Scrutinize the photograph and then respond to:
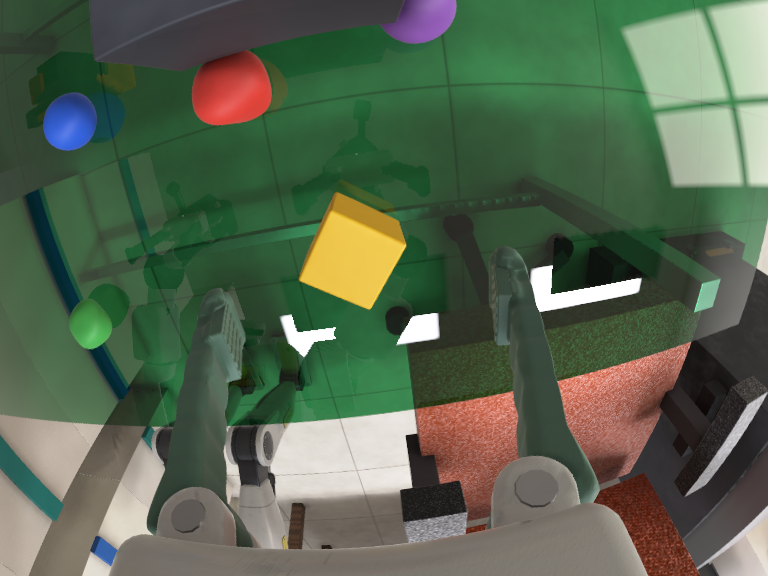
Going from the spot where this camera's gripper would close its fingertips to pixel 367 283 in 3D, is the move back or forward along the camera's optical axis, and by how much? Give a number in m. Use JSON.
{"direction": "forward", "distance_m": 0.069}

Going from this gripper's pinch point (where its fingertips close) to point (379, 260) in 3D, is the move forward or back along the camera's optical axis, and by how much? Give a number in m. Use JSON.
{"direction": "forward", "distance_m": 0.062}

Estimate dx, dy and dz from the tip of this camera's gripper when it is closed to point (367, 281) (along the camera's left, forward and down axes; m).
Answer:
(0.000, 0.069, -0.008)

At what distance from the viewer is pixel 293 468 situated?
1530mm

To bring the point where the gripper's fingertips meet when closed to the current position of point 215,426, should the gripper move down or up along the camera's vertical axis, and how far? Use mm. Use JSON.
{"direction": "down", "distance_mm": 42}

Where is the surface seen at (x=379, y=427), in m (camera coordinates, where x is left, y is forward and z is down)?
(0.018, 1.414, 0.569)

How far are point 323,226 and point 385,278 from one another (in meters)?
0.054

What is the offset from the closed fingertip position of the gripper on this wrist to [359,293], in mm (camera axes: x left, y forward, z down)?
(5, 73, 0)

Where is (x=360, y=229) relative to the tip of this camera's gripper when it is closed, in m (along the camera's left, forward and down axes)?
(0.003, 0.052, -0.041)

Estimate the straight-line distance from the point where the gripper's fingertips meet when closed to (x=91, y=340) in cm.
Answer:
29.5

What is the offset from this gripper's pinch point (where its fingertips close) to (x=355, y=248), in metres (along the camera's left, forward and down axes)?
(0.007, 0.057, -0.029)

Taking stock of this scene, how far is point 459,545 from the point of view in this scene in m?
0.047

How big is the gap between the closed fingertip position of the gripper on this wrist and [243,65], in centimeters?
15.8

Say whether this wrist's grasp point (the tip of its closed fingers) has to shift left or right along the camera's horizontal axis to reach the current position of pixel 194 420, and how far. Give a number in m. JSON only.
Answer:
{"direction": "left", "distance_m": 0.046}

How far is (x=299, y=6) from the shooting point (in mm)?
122

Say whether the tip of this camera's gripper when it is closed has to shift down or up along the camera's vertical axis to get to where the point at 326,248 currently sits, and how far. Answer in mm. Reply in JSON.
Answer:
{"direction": "up", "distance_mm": 29}

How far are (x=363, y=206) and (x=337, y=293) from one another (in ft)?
0.228

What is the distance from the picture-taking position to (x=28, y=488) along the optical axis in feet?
1.567

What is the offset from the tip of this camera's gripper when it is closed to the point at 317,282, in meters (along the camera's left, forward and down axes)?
(0.034, 0.067, -0.007)

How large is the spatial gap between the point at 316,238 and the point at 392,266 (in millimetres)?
53
